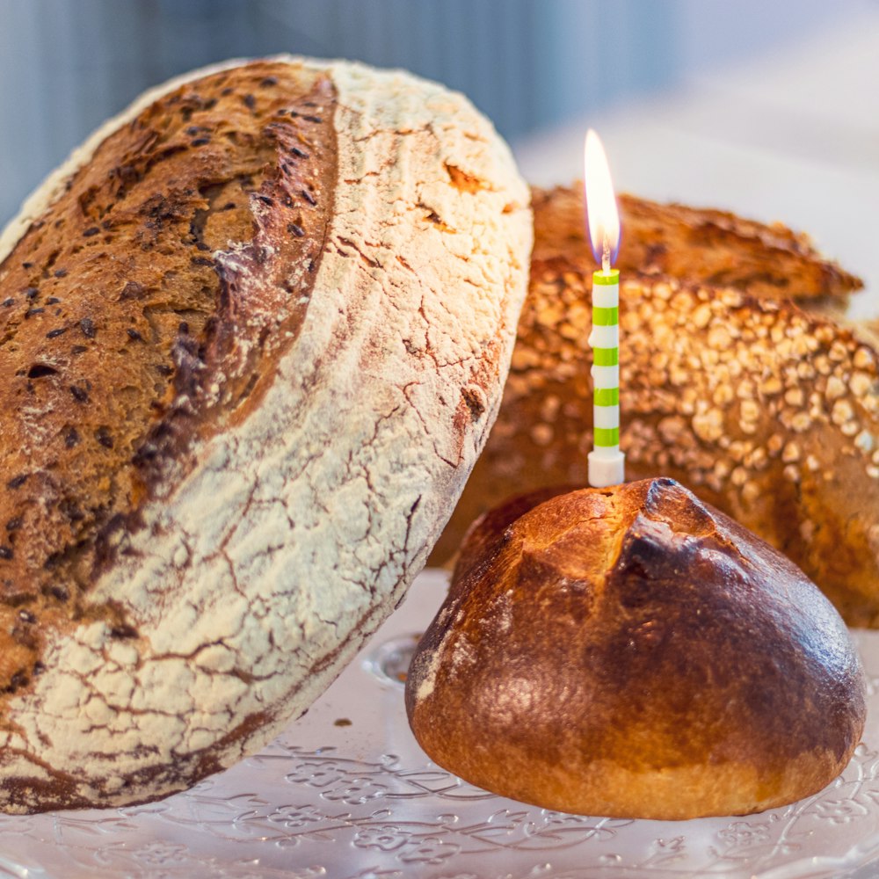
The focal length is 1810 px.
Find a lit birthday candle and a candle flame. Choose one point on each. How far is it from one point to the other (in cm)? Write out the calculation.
Lit birthday candle: pixel (603, 319), depth ≈ 39.2 cm
Candle flame: pixel (599, 204), depth ≈ 39.8 cm
Gap in the image plane ≈ 2.6 cm
Depth gap = 39.8 − 39.2 = 0.6 cm
Straight-line distance = √(gap in the image plane² + depth gap²) = √(2.6² + 0.6²) = 2.7 cm
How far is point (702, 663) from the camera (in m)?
0.35
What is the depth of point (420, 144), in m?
0.41
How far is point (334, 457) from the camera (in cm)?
35.8
